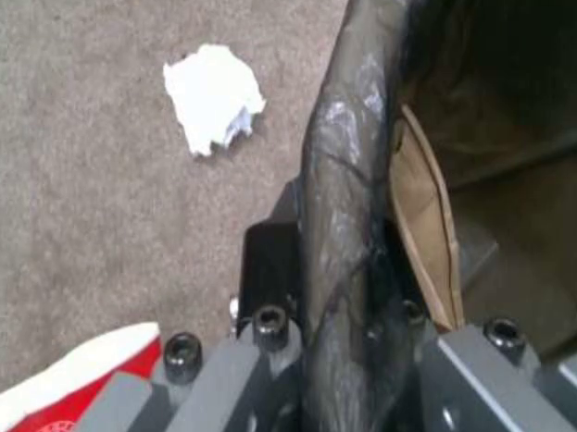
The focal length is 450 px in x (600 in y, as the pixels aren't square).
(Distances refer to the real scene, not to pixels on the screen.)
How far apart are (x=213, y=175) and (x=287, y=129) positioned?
0.092m

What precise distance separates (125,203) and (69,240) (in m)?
0.058

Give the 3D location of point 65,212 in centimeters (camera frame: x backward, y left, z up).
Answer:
(-44.2, 22.2, 0.3)

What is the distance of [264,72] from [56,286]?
0.919 ft

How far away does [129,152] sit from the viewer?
47.2 centimetres

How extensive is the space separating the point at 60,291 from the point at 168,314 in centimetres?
10.2

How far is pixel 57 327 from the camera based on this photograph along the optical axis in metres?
0.404

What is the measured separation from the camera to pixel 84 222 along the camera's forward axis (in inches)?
17.33

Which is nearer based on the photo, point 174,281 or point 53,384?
point 53,384

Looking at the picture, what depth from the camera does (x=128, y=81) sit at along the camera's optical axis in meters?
0.501

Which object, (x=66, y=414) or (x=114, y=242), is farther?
(x=114, y=242)

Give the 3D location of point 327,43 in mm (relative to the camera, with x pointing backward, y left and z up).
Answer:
(-557, -48, 160)

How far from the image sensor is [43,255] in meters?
0.424

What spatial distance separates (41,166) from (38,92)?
7.3 centimetres

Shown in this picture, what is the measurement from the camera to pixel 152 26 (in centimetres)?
53.3

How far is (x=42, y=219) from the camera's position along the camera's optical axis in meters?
0.436

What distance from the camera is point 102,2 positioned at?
539 millimetres

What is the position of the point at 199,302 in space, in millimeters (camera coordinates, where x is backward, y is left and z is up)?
(-425, 84, -60)

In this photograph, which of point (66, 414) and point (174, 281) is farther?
point (174, 281)

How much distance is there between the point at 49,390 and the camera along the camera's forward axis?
0.302 m

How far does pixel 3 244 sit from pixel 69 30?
20.8cm
